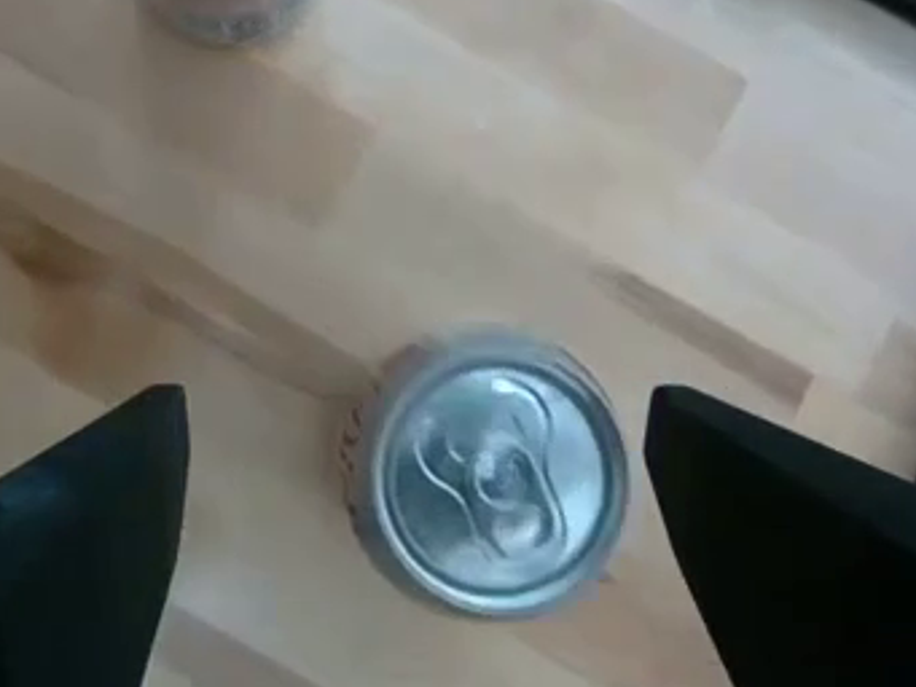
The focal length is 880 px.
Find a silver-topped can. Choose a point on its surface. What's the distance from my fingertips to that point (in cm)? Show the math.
Where the fingertips would meet: pixel (443, 430), depth ≈ 10.9 cm
Silver-topped can: pixel (495, 473), depth ≈ 17.9 cm
Ahead = object depth - fingertip depth = 17.9 - 10.9 = 7.0 cm
Right of the fingertips ≈ 1.8 cm
Down from the fingertips ≈ 2.1 cm
Total distance = sqrt(ahead^2 + right^2 + down^2) = sqrt(7.0^2 + 1.8^2 + 2.1^2) = 7.5 cm
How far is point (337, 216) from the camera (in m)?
0.309
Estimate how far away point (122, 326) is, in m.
0.300
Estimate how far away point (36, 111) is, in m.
0.308
